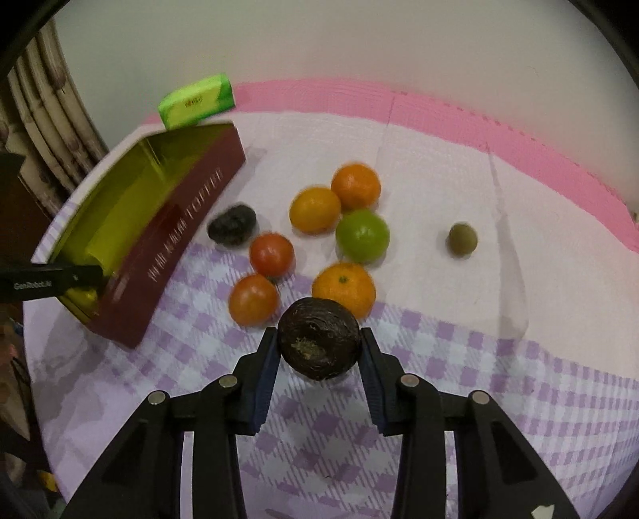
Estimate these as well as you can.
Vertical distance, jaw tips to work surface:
0.02 m
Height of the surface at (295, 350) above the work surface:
0.04 m
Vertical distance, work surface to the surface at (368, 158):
0.00 m
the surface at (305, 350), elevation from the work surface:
0.04 m
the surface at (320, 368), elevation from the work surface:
0.04 m
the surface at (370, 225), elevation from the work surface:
0.03 m
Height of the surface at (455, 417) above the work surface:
0.07 m
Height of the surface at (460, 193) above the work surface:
0.00 m
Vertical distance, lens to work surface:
0.15 m
